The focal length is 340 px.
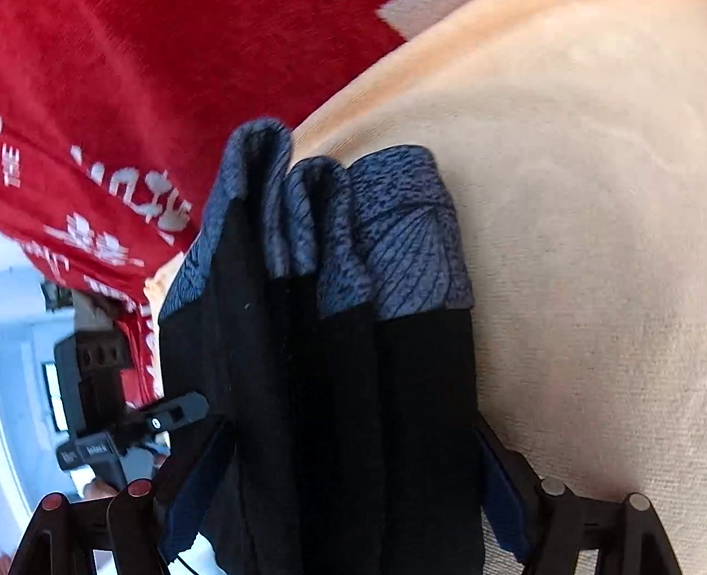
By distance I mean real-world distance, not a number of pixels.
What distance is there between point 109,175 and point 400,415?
26.8 cm

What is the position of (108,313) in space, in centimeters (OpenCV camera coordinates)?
(-111.4, 8.7, 124.9)

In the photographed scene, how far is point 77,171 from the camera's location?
11.14 inches

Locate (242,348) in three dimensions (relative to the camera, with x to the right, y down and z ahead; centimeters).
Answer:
(-2.9, 1.5, 8.4)

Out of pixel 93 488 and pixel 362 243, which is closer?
pixel 362 243

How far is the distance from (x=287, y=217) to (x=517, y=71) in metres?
0.098

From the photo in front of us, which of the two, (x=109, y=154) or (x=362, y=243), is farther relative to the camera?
(x=109, y=154)

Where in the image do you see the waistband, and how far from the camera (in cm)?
[352,229], 9.5 cm

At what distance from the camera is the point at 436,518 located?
75mm

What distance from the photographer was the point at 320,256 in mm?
93

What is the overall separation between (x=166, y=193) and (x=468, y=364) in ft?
0.879

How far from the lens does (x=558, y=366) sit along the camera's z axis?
0.083m

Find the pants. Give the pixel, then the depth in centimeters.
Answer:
[340,420], 8.2 centimeters

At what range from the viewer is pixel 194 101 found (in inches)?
5.69

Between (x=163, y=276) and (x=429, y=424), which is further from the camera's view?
(x=163, y=276)

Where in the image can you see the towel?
[627,229]

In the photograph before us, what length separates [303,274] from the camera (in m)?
0.090

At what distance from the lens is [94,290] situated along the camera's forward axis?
48.18 inches

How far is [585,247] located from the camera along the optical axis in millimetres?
80

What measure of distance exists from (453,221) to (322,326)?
0.171 feet
